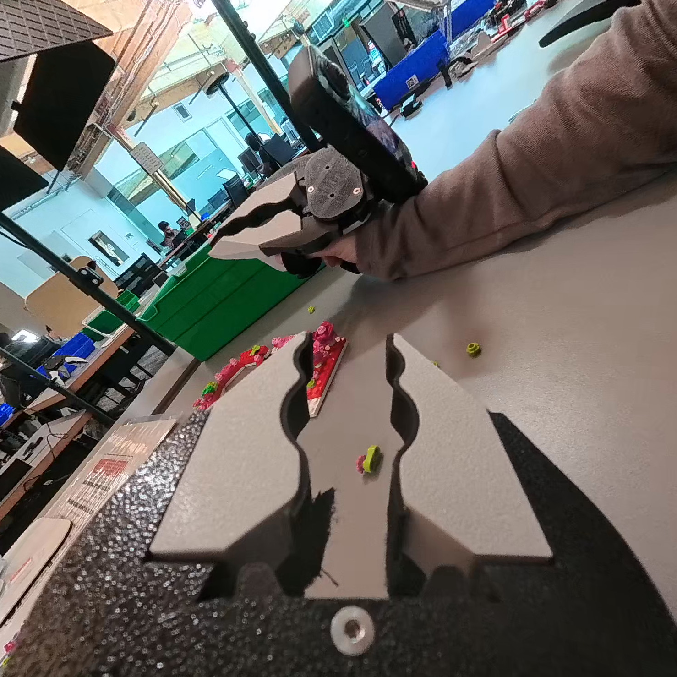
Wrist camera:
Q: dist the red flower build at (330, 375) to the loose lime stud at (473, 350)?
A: 0.117 m
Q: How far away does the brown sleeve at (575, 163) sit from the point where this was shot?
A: 0.238 m
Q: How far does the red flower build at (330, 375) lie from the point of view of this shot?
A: 0.292 m
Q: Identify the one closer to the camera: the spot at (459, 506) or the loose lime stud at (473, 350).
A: the spot at (459, 506)
